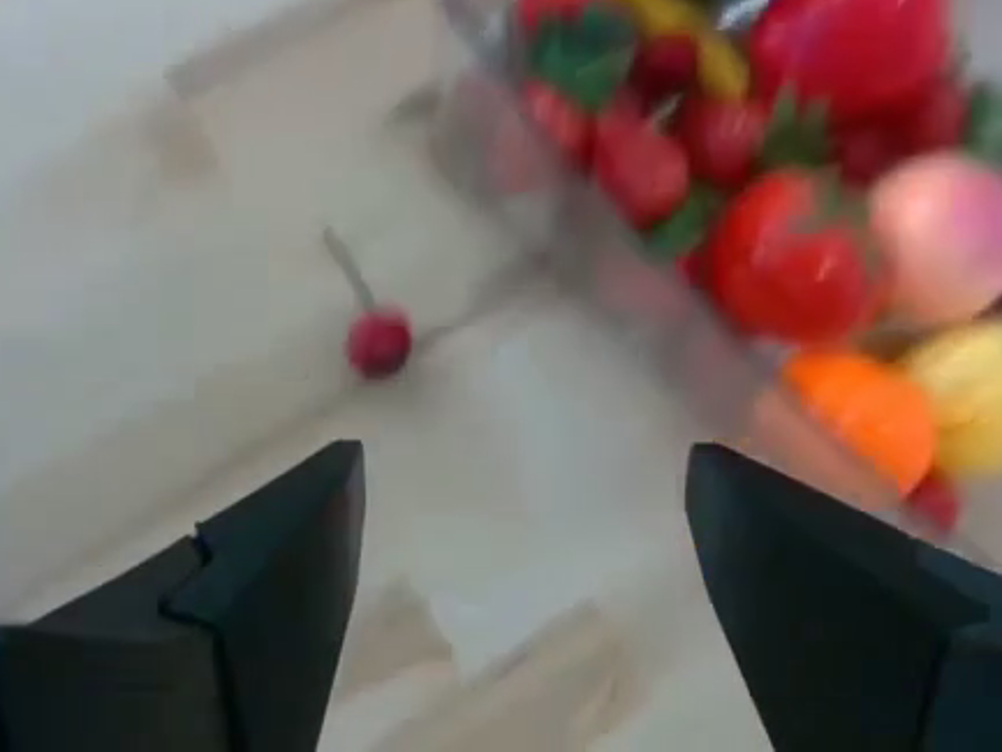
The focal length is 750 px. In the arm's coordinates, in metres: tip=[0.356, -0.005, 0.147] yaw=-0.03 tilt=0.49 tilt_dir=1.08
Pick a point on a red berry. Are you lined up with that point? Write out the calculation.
Red berry: at (378, 343)
Where the gripper would land: (394, 436)
Offset right in the image ~ -0.008 m
Offset up in the image ~ 0.029 m
Image right, in the arm's axes = (cos(yaw), sin(yaw)) = (cos(-0.03), sin(-0.03)) = (1.000, -0.030)
Image up, in the arm's axes = (-sin(yaw), cos(yaw)) = (0.030, 1.000)
Move = offset right * image right + offset up * image up = -0.008 * (1.000, -0.030) + 0.029 * (0.030, 1.000) = (-0.007, 0.029) m
Target = tip + move = (0.356, -0.005) + (-0.007, 0.029) = (0.349, 0.024) m
Distance to move = sqrt((-0.007)**2 + 0.029**2) = 0.030 m
Lined up (within 0.02 m)? 0.030 >= 0.02, so no
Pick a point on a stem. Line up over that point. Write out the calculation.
Stem: at (339, 246)
Where the gripper would land: (394, 436)
Offset right in the image ~ -0.019 m
Offset up in the image ~ 0.061 m
Image right, in the arm's axes = (cos(yaw), sin(yaw)) = (cos(-0.03), sin(-0.03)) = (1.000, -0.030)
Image up, in the arm's axes = (-sin(yaw), cos(yaw)) = (0.030, 1.000)
Move = offset right * image right + offset up * image up = -0.019 * (1.000, -0.030) + 0.061 * (0.030, 1.000) = (-0.017, 0.062) m
Target = tip + move = (0.356, -0.005) + (-0.017, 0.062) = (0.339, 0.057) m
Distance to move = sqrt((-0.017)**2 + 0.062**2) = 0.064 m
Lined up to begin with (within 0.02 m)? 0.064 >= 0.02, so no
